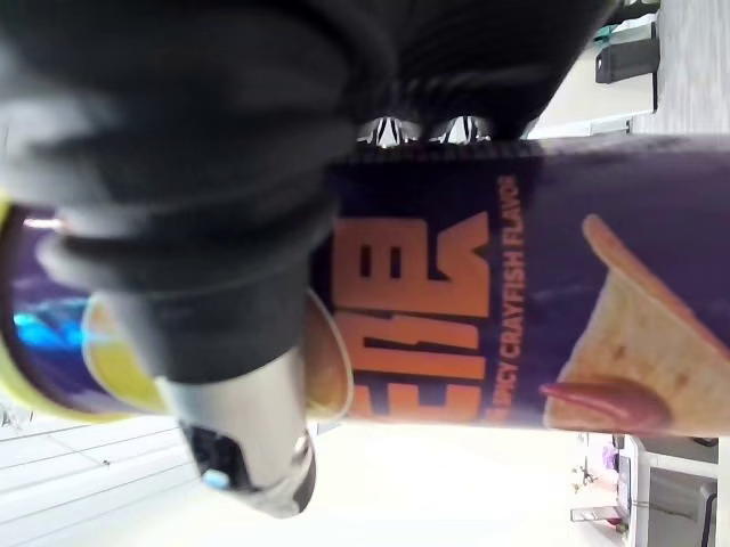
If I'm looking through this camera, how far away is point (551, 284)?
Options: 29.6 centimeters | 11.3 centimeters | 18.3 centimeters | 7.0 centimeters

7.0 centimeters

camera to point (323, 299) distance pls
Options: 0.8 centimeters | 3.6 centimeters | 1.7 centimeters | 7.4 centimeters

7.4 centimeters

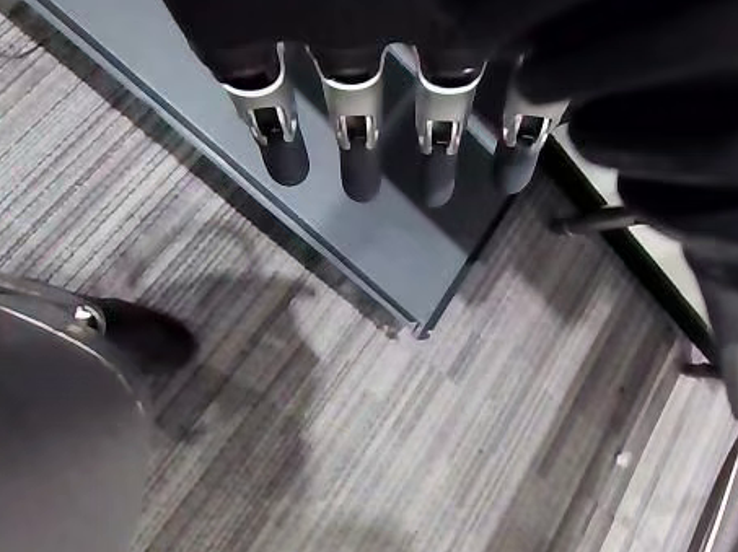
If I'm looking through this camera, how far away is point (618, 319)?
Options: 39.0 centimeters | 79.5 centimeters

79.5 centimeters

camera to point (370, 341) distance pls
Options: 64.2 centimeters | 32.0 centimeters

64.2 centimeters

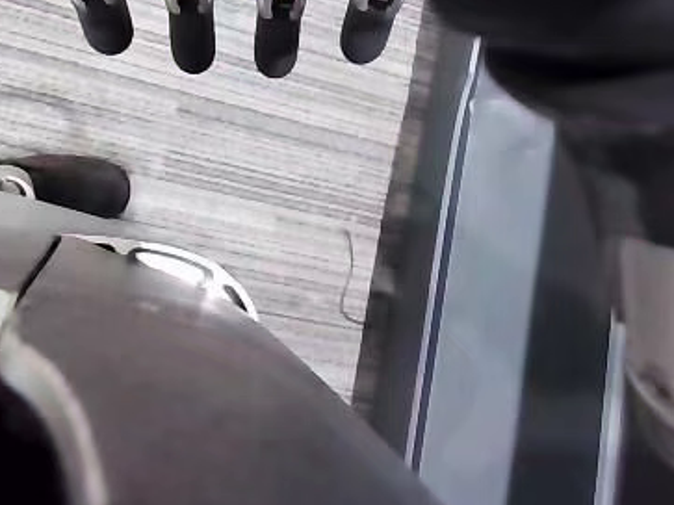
If I'm looking through this camera, how far away is point (522, 400)?
Options: 101.5 centimeters | 56.1 centimeters | 183.4 centimeters | 331.6 centimeters

56.1 centimeters

camera to point (30, 97) distance pls
Options: 50.1 centimeters | 105.2 centimeters | 220.7 centimeters

50.1 centimeters

